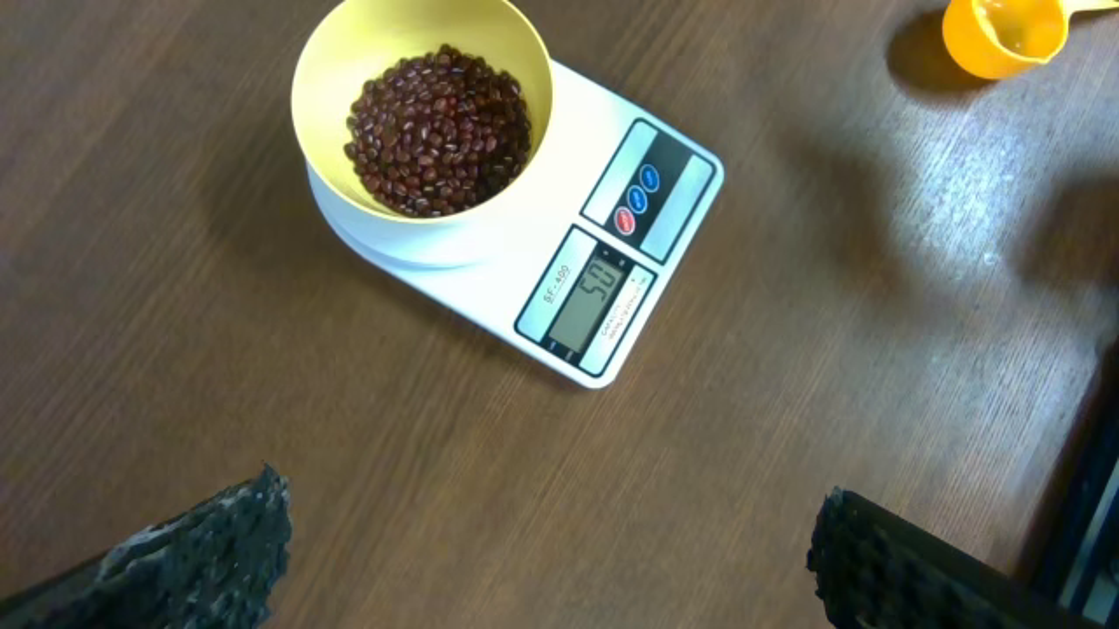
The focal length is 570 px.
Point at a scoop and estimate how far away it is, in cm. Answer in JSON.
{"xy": [1004, 34], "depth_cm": 34.7}
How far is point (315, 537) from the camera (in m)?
0.310
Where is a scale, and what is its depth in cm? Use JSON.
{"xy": [562, 290], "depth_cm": 31.1}
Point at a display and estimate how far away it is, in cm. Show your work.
Location: (600, 280)
Edge pixels: (564, 345), (609, 262)
Size in the image = √((609 - 564)² + (345 - 262)²) = 94 px
Actual size ≈ 5.2 cm
Distance from the camera = focal length × actual size / size in the image = 570 × 5.2 / 94 = 31.5 cm
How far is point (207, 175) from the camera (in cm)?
33.8
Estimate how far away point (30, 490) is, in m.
0.311
